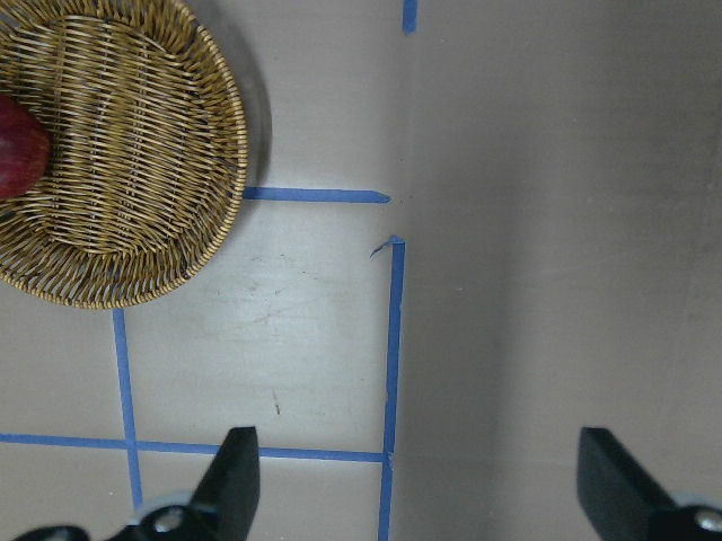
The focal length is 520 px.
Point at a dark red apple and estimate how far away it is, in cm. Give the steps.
Location: (24, 135)
Edges: (24, 108), (24, 193)
Apparent size = 193 - 108 = 85 px
Actual size ≈ 6.0 cm
Distance from the camera = focal length · actual size / apparent size = 520 · 6.0 / 85 = 36.7 cm
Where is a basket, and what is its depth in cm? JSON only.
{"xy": [129, 83], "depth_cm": 39.0}
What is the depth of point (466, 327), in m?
0.440
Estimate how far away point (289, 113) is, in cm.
40.1
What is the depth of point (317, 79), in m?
0.394
